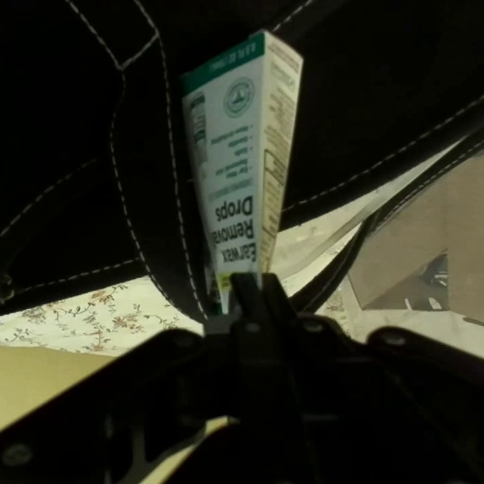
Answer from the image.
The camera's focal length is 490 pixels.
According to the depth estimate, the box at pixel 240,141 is 6 inches from the camera.
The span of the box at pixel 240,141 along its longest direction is 3 inches.
